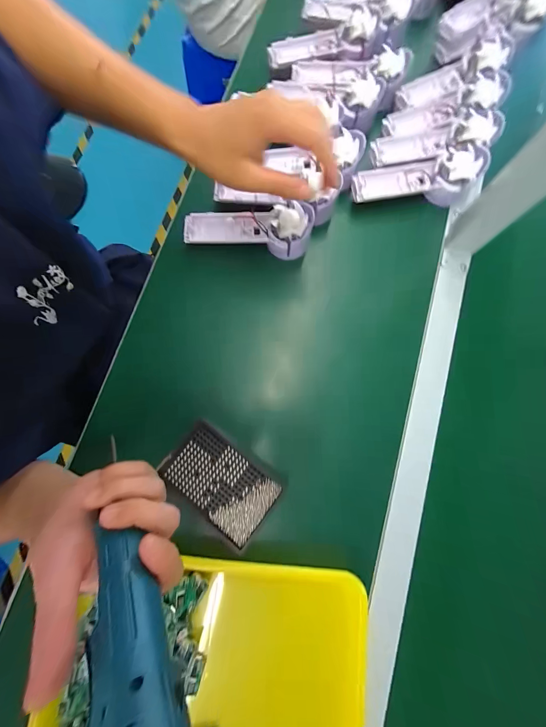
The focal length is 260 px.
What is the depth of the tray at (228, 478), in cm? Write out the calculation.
Edge pixels: (181, 444), (263, 519)
True span: about 13.5 cm
Span in the image = sqrt((263 - 181)^2 + (519 - 444)^2) = 111 px
Depth = focal length * true span / span in the image = 260 * 13.5 / 111 = 31.6 cm
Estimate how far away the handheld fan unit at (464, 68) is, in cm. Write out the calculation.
Edge pixels: (395, 100), (514, 43)
True span: about 20.5 cm
Span in the image = sqrt((514 - 395)^2 + (100 - 43)^2) = 132 px
Depth = focal length * true span / span in the image = 260 * 20.5 / 132 = 40.4 cm
